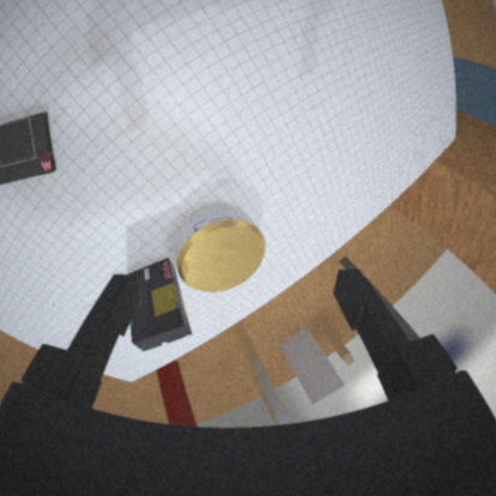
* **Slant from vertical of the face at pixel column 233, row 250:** 90 degrees
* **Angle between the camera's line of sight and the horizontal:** 44 degrees
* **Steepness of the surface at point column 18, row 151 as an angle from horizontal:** 0 degrees
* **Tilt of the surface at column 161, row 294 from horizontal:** 90 degrees
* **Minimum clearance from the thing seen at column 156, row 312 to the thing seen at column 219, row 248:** 0.6 cm
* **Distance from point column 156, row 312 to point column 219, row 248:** 7.6 cm
